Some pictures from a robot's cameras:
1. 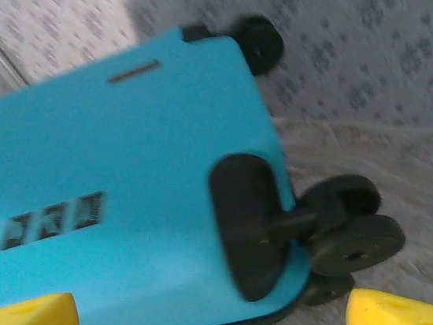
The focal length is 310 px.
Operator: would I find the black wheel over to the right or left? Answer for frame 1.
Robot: Right.
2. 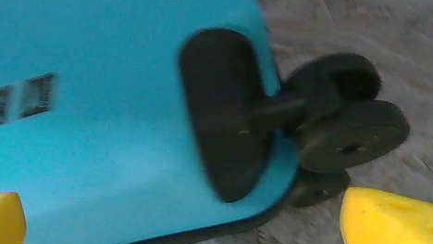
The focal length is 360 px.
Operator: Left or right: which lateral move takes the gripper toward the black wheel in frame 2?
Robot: Right.
